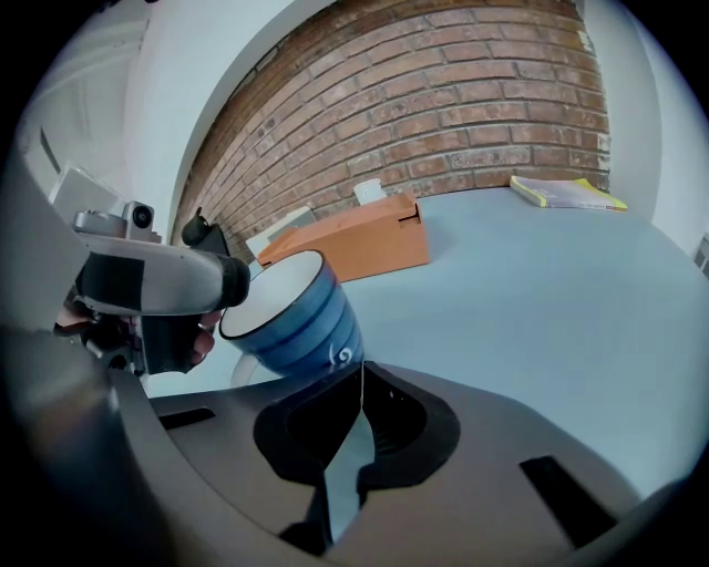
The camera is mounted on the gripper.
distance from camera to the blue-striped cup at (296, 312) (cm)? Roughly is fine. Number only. 9
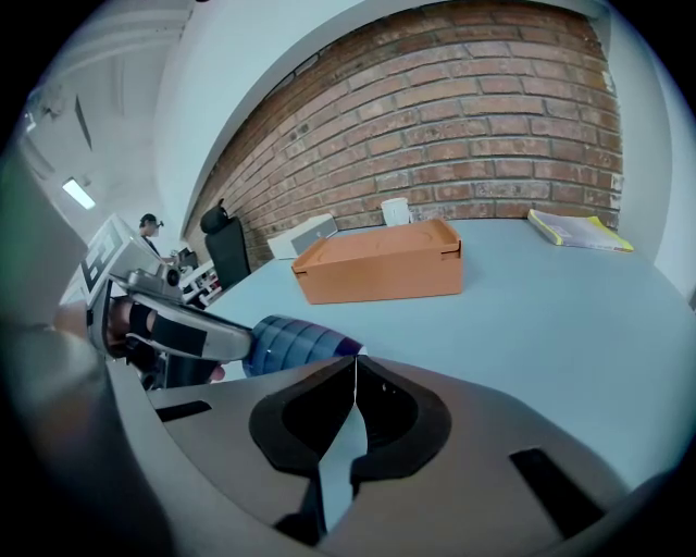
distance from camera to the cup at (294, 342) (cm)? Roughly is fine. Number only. 12
